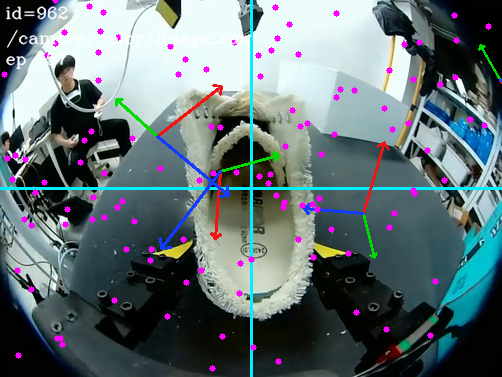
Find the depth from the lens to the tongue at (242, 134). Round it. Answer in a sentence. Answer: From the viewpoint of this photo, the tongue at (242, 134) is 4 inches away.
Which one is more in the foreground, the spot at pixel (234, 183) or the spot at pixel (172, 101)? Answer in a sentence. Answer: Of the spot at pixel (234, 183) and the spot at pixel (172, 101), the lower depth value goes to the spot at pixel (234, 183).
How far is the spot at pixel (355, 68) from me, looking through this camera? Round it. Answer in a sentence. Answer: The camera is separated from the spot at pixel (355, 68) by 43 inches.
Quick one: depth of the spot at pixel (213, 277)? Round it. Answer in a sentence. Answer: The scene depth at the spot at pixel (213, 277) is 3 inches.
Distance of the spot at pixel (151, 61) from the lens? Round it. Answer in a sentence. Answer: The camera sees the spot at pixel (151, 61) at a depth of 38 inches.
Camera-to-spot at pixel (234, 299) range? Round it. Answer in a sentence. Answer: Measured from the camera, the spot at pixel (234, 299) is 3 inches away.
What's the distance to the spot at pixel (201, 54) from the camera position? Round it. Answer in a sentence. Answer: The spot at pixel (201, 54) appears at a camera distance of 41 inches.
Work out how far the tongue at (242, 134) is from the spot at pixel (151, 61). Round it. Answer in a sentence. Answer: The vector from the tongue at (242, 134) to the spot at pixel (151, 61) has a length of 65 inches.
